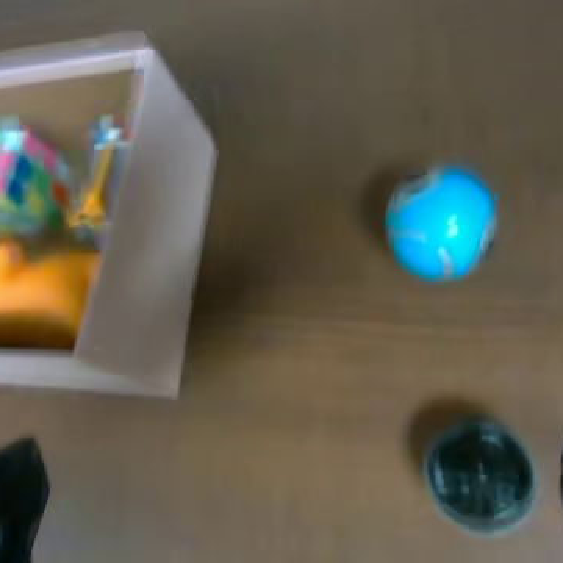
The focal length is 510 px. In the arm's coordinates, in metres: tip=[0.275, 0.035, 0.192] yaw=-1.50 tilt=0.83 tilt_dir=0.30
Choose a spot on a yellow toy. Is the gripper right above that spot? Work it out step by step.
Yellow toy: pixel (7, 296)
Where the gripper would land: (378, 473)
Offset right in the picture: about -0.211 m
Offset up in the picture: about 0.099 m
Picture right, in the arm's axes = (cos(yaw), sin(yaw)) = (cos(-1.50), sin(-1.50)) = (0.071, -0.997)
Picture up, in the arm's axes = (-sin(yaw), cos(yaw)) = (0.997, 0.071)
Move = offset right * picture right + offset up * picture up = -0.211 * (0.071, -0.997) + 0.099 * (0.997, 0.071) = (0.084, 0.217) m
Goal = tip + move = (0.275, 0.035) + (0.084, 0.217) = (0.359, 0.252) m
Distance to move = sqrt(0.084^2 + 0.217^2) = 0.233 m
Lined up (within 0.02 m)? 0.233 >= 0.02, so no
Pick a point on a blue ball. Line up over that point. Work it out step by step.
Blue ball: pixel (441, 208)
Where the gripper would land: (378, 473)
Offset right in the picture: about 0.045 m
Offset up in the picture: about 0.125 m
Picture right, in the arm's axes = (cos(yaw), sin(yaw)) = (cos(-1.50), sin(-1.50)) = (0.071, -0.997)
Picture up, in the arm's axes = (-sin(yaw), cos(yaw)) = (0.997, 0.071)
Move = offset right * picture right + offset up * picture up = 0.045 * (0.071, -0.997) + 0.125 * (0.997, 0.071) = (0.128, -0.036) m
Goal = tip + move = (0.275, 0.035) + (0.128, -0.036) = (0.403, -0.001) m
Distance to move = sqrt(0.128^2 + (-0.036)^2) = 0.133 m
Lined up already (within 0.02 m)? 0.133 >= 0.02, so no
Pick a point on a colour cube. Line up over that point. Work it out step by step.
Colour cube: pixel (7, 180)
Where the gripper would land: (378, 473)
Offset right in the picture: about -0.236 m
Offset up in the picture: about 0.187 m
Picture right, in the arm's axes = (cos(yaw), sin(yaw)) = (cos(-1.50), sin(-1.50)) = (0.071, -0.997)
Picture up, in the arm's axes = (-sin(yaw), cos(yaw)) = (0.997, 0.071)
Move = offset right * picture right + offset up * picture up = -0.236 * (0.071, -0.997) + 0.187 * (0.997, 0.071) = (0.170, 0.249) m
Goal = tip + move = (0.275, 0.035) + (0.170, 0.249) = (0.445, 0.284) m
Distance to move = sqrt(0.170^2 + 0.249^2) = 0.301 m
Lined up already (within 0.02 m)? 0.301 >= 0.02, so no
